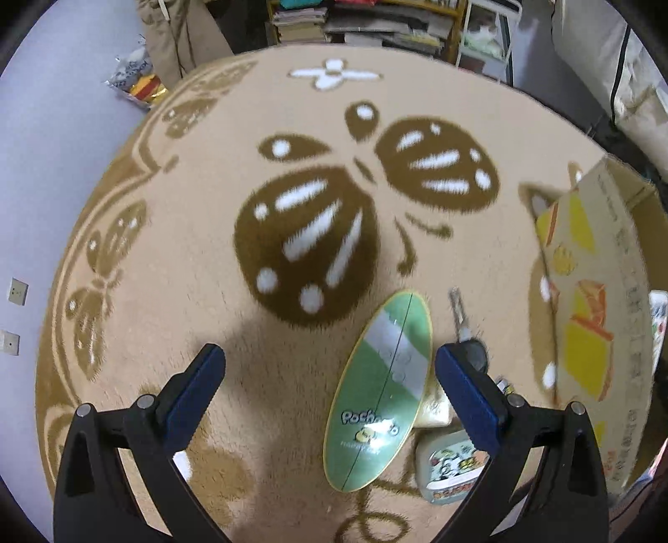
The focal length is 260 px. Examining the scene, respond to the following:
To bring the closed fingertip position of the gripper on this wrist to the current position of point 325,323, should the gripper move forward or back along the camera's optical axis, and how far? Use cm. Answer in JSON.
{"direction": "forward", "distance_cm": 3.5}

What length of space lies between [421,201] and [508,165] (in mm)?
123

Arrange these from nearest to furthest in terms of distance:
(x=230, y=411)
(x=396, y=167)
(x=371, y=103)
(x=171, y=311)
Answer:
(x=230, y=411) → (x=171, y=311) → (x=396, y=167) → (x=371, y=103)

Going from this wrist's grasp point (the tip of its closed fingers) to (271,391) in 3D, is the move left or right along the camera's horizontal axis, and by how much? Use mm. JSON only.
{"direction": "left", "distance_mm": 38}

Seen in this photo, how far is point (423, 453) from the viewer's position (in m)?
0.127

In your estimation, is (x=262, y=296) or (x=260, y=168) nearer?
(x=262, y=296)

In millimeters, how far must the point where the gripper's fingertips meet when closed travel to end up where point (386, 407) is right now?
61

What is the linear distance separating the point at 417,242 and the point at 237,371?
0.512 ft

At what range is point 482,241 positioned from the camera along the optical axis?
0.178 metres

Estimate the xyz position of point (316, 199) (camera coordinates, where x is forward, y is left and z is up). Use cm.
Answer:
(19.0, 1.0, 5.6)

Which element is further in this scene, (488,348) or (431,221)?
(431,221)

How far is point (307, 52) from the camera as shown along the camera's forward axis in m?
0.286

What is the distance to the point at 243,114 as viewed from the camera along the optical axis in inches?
9.10

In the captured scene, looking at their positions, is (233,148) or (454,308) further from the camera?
(233,148)

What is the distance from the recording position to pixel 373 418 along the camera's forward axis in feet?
0.461

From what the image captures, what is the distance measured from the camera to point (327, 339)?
0.163 metres

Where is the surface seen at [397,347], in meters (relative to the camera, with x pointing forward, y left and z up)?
(0.156, -0.043, -0.047)

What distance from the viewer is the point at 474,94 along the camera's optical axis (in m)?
0.240

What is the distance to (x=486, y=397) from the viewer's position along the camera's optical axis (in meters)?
0.067

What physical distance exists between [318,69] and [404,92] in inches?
4.61

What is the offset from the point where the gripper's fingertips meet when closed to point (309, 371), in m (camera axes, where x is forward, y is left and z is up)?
(0.026, 0.013, -0.028)

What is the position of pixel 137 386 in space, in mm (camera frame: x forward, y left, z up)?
(151, 158, -93)

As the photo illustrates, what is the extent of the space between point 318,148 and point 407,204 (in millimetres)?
90

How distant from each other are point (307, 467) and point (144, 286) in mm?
189

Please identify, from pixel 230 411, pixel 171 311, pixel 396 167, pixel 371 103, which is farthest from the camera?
pixel 371 103

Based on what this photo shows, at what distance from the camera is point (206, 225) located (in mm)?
188

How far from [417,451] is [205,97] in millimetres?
451
